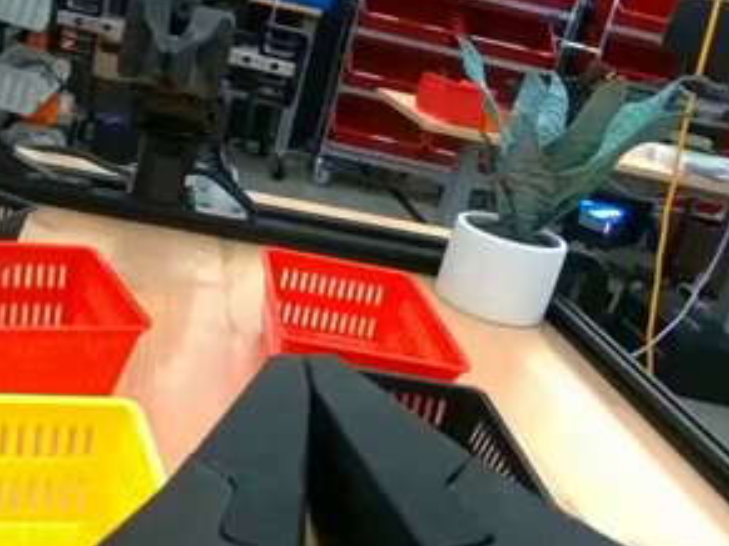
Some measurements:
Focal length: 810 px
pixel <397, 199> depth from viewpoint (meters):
4.68
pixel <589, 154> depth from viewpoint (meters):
0.69
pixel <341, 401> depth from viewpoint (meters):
0.09
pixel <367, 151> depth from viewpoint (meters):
4.58
